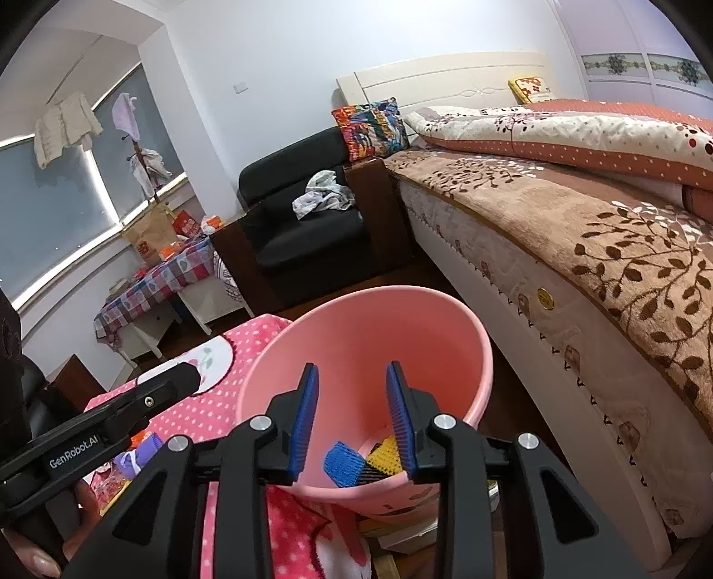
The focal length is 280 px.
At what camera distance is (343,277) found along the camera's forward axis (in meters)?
1.374

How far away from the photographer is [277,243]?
4.270 feet

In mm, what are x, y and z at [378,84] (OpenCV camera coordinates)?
(143, -1311, 1428)

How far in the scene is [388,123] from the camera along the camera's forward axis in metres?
1.434

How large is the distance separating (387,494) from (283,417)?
9.6 cm

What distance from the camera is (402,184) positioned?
113.5 centimetres

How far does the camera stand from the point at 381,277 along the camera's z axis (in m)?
1.378

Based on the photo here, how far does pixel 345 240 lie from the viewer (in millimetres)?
1260

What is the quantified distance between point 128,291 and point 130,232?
16.54 inches

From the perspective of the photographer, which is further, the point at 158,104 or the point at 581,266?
the point at 158,104

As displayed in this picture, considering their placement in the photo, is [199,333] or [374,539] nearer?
[374,539]

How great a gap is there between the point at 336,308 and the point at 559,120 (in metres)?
0.640

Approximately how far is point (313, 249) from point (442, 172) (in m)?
0.694

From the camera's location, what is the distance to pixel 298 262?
1.309 m

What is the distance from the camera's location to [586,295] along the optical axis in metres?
0.255

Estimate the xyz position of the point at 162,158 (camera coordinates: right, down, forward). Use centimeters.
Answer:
(-147.6, -102.6, 158.5)

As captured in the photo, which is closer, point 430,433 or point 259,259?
point 430,433

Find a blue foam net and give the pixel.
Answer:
(341, 463)
